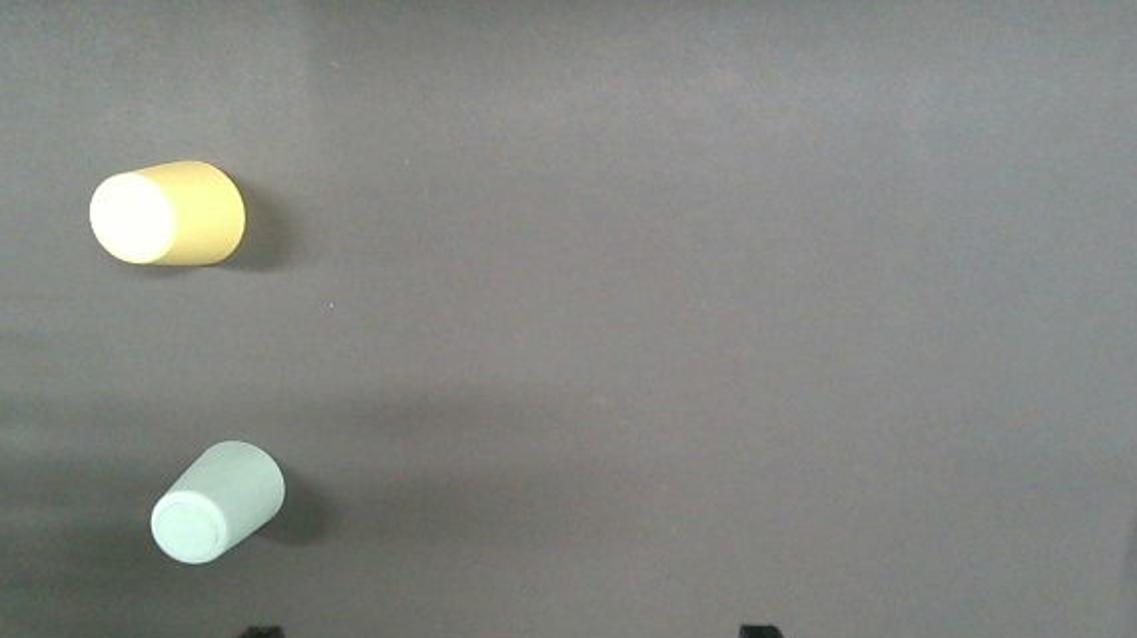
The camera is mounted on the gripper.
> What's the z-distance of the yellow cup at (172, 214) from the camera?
Around 19.4 inches.
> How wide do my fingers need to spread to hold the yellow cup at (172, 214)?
Around 2.7 inches.
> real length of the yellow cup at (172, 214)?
Around 4.0 inches.
